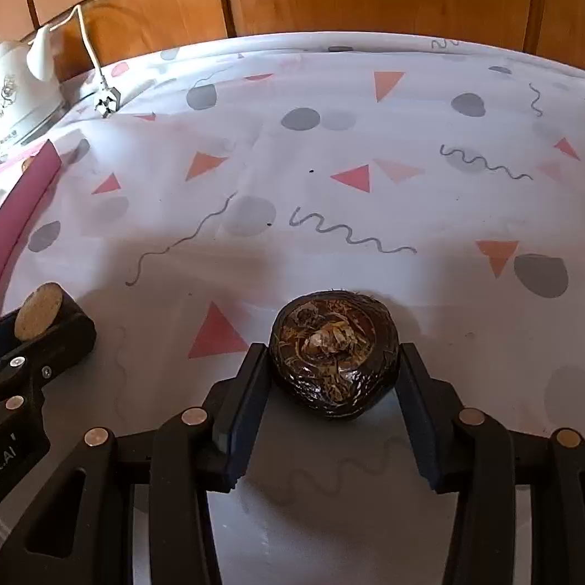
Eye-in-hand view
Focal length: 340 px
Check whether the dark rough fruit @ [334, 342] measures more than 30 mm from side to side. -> yep
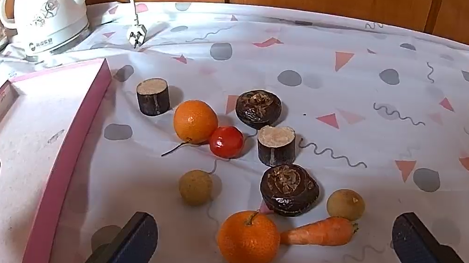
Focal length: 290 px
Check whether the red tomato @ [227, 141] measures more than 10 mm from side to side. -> yep
